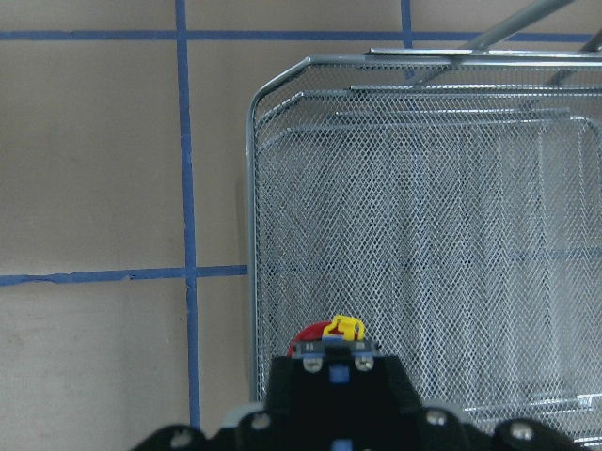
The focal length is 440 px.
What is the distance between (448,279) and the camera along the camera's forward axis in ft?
1.451

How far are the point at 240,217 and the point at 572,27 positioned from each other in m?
0.423

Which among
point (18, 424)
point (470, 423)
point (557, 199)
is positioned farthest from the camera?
point (557, 199)

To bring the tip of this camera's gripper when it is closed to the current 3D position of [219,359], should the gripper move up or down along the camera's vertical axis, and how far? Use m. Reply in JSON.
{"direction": "down", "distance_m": 0.074}

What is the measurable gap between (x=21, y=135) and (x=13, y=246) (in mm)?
108

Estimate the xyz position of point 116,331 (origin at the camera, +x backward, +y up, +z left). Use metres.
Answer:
(-0.424, -0.102, 0.181)

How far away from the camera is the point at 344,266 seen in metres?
0.434

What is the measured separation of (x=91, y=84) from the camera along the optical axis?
17.00 inches

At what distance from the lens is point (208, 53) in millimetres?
444

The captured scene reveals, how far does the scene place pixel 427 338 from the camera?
43.1 cm

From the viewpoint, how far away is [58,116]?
0.427 metres

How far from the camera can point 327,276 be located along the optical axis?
431mm

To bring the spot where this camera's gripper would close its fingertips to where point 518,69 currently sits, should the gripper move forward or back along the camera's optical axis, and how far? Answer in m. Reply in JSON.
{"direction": "forward", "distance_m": 0.119}

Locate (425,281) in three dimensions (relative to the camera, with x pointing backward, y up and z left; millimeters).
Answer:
(-439, -56, -123)

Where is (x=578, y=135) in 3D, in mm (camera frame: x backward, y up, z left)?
(-465, 96, -294)

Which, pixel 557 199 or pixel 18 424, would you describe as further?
pixel 557 199

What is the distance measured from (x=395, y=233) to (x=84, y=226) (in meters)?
0.306

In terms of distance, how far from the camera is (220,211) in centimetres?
43.8

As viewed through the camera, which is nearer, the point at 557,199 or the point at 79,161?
the point at 79,161

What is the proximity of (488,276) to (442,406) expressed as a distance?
1.197ft

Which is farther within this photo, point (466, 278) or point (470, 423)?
point (466, 278)

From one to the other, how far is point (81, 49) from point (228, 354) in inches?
13.23

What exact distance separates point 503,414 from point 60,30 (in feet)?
1.914

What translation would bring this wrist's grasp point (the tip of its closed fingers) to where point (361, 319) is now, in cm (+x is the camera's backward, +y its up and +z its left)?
(-26.8, -3.5, -4.6)

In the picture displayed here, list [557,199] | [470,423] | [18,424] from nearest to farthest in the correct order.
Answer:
[470,423] → [18,424] → [557,199]

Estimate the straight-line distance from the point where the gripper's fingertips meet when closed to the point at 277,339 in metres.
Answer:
0.275

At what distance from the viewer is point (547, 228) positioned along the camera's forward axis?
46.0 cm
